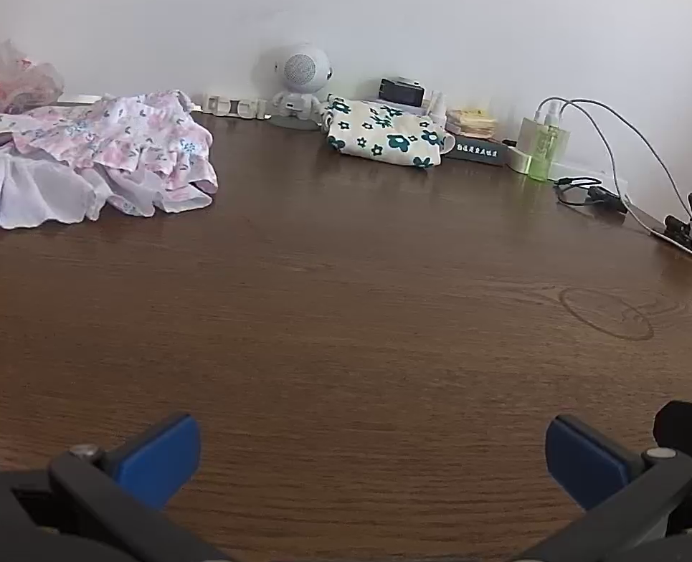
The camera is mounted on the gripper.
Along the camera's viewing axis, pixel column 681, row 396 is 273 millimeters out.
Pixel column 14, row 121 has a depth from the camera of 419 millimeters.
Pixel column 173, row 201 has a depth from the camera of 388 millimeters.
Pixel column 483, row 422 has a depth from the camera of 228 millimeters.
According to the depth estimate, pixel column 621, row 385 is 275 millimeters from the camera.
